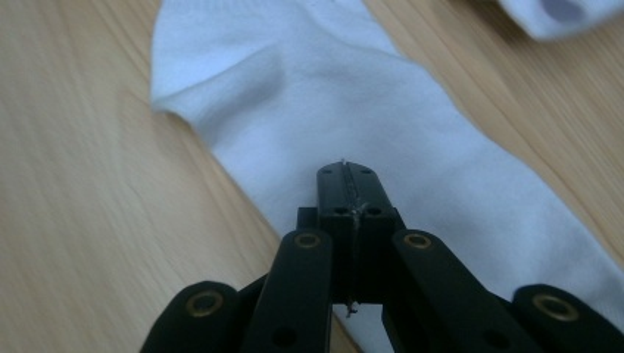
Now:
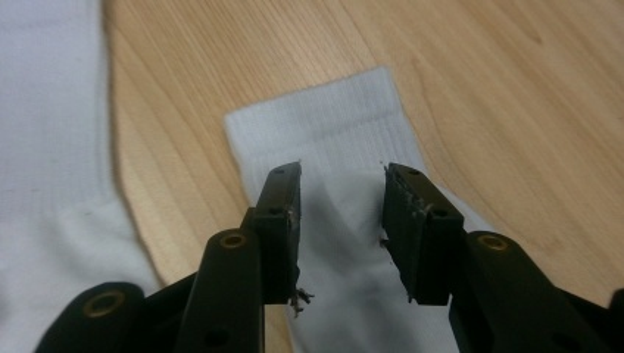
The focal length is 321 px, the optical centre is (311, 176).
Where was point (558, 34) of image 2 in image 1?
out of view
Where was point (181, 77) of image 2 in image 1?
out of view
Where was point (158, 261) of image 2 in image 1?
out of view
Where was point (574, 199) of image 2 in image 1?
out of view
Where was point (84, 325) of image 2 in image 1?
on the gripper
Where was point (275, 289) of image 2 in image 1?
on the gripper
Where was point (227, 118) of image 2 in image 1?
out of view
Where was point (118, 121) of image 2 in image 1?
out of view
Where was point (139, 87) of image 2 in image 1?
out of view
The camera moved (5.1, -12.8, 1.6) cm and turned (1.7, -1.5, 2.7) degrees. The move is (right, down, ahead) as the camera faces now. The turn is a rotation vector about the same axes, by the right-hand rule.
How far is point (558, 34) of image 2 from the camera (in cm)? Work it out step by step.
Same point in image 1: out of view, so can't triangulate
Depth by eye ~ 15.0 cm
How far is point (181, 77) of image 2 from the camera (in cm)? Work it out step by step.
Same point in image 1: out of view, so can't triangulate
Depth by eye ~ 13.5 cm
